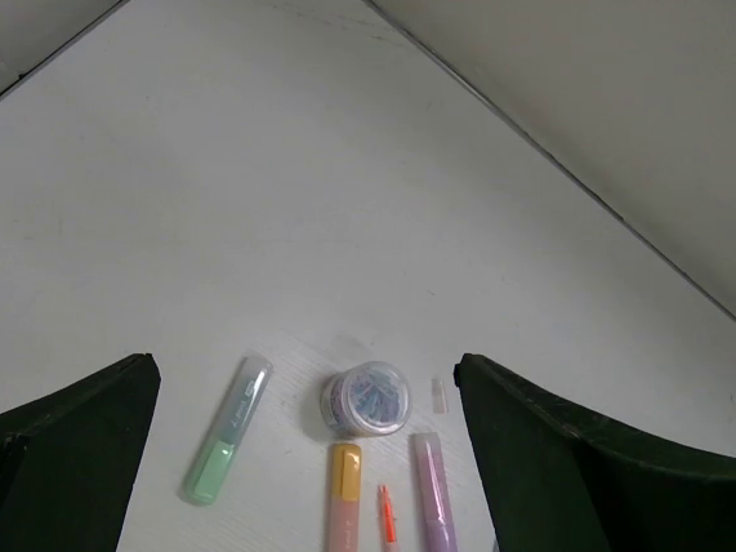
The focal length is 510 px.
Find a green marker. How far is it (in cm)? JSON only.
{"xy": [227, 431], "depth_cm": 38.1}
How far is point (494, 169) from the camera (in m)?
0.594
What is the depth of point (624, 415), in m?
0.561
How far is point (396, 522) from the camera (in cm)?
42.6
